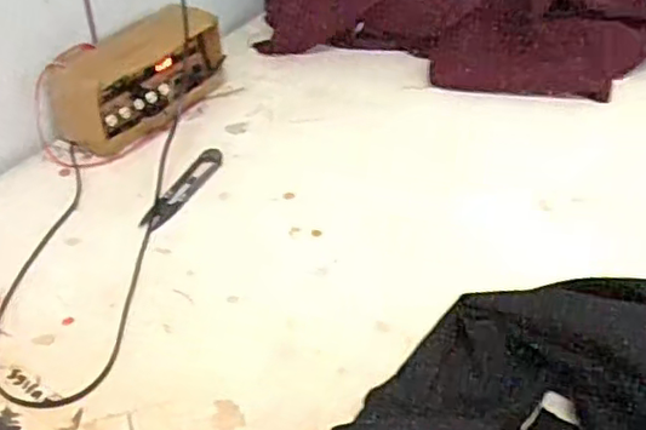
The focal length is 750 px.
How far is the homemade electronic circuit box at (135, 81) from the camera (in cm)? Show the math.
Opposite edges: (53, 131), (220, 33)
True size: about 19.7 cm
Size in the image = sqrt((220 - 53)^2 + (131 - 33)^2) = 194 px
Depth = focal length * true size / size in the image = 750 * 19.7 / 194 = 76.2 cm
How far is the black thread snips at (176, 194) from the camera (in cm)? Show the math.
Opposite edges: (219, 150), (147, 227)
True size: about 9.5 cm
Size in the image = sqrt((219 - 147)^2 + (227 - 150)^2) = 105 px
Depth = focal length * true size / size in the image = 750 * 9.5 / 105 = 67.9 cm
